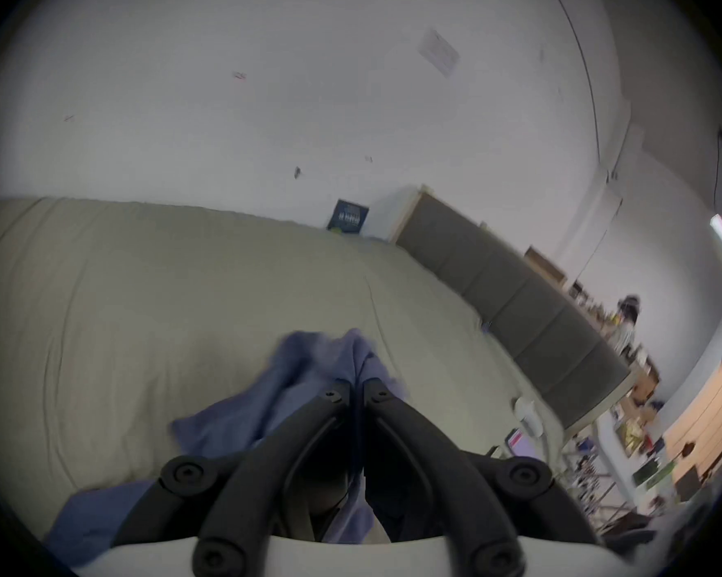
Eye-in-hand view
Relative to the camera, is the surface at (517, 290) nearer than the surface at (448, 263)? Return a boolean. True
Relative to the camera, is the surface at (253, 256) nearer than the surface at (377, 245)? Return a boolean. True
Relative to the camera, is the surface at (207, 369) nearer than the surface at (391, 346)? Return a boolean. True
For this image, determine the depth of the surface at (358, 148). Tell me briefly. It's roughly 85.2 centimetres from the lens.
